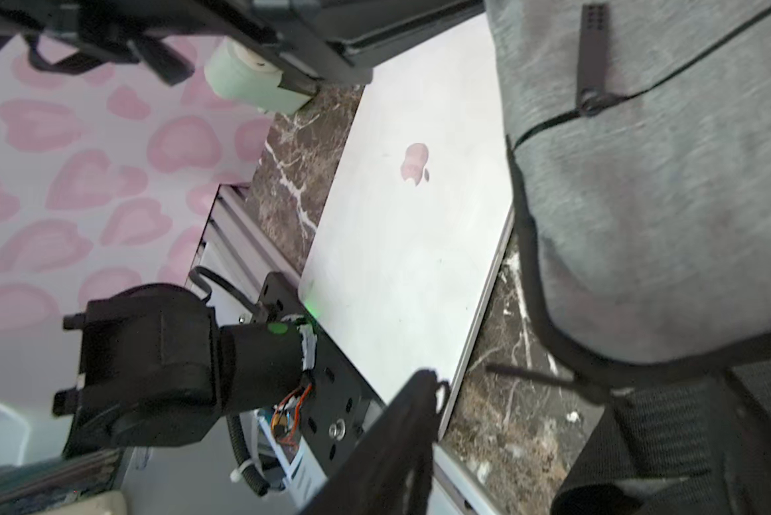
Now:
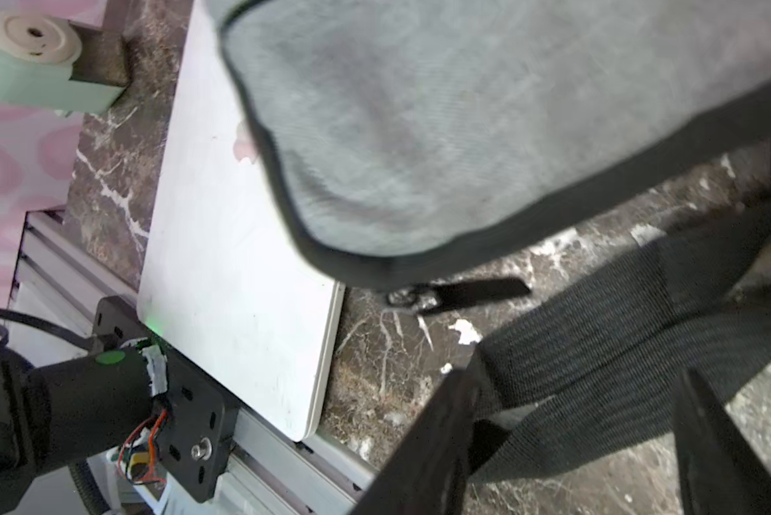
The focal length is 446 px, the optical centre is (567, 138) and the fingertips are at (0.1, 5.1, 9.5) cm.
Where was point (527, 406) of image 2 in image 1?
[659, 480]
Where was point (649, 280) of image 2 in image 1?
out of view
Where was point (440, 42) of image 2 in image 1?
[689, 173]
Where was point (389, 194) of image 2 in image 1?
[624, 298]
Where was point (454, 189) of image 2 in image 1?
[681, 307]
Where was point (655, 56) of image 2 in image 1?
out of view
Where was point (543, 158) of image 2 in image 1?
out of view
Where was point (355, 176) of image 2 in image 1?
[600, 275]
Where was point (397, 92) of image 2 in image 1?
[646, 210]
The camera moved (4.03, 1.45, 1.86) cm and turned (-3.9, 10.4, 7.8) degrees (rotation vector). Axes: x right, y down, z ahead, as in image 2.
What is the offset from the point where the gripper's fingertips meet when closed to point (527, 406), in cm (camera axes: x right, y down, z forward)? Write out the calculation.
Same point in image 1: (659, 480)
Lens distortion: small
Corrected for the turn = (659, 480) rotated by (3.9, -10.4, -7.8) degrees = (615, 417)
Disparity in x = 615 − 527 = 88 px
Pixels from centre = 615 − 567 = 48 px
Depth = (focal length × move right − pixels from centre × move ahead) ÷ disparity = (446 × 4.03 − 48 × 1.86) ÷ 88 = (1797.38 − 89.28) ÷ 88 = 1708.1 ÷ 88 = 19.4 cm
Right of the camera ≈ -1.7 cm
Down from the camera ≈ 10.8 cm
Offset = (right, down, depth) − fingertips = (-1.7, 10.8, 19.4) − (0.1, 5.1, 9.5) = (-1.8, 5.7, 9.9) cm
Between the fingers? no
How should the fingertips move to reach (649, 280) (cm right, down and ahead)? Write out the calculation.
Same point in image 1: out of view, so can't triangulate
Estimated depth ≈ 18.3 cm
Right of the camera ≈ 3.4 cm
Down from the camera ≈ 5.4 cm
Offset = (right, down, depth) − fingertips = (3.4, 5.4, 18.3) − (0.1, 5.1, 9.5) = (3.3, 0.3, 8.8) cm
Between the fingers? no
